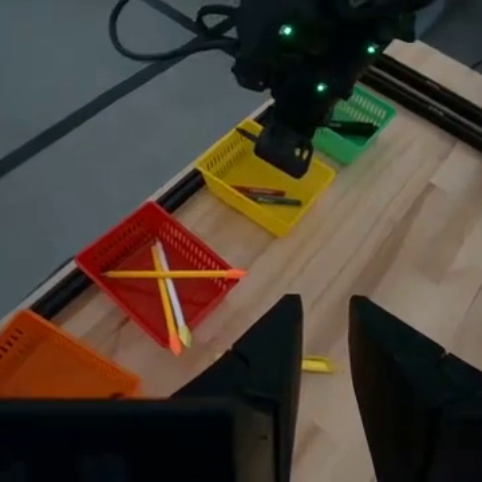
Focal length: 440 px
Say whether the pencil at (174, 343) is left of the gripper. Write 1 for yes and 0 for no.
1
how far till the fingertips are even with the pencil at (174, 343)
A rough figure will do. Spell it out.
twenty-seven centimetres
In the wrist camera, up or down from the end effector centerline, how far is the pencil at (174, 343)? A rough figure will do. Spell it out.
down eighteen centimetres
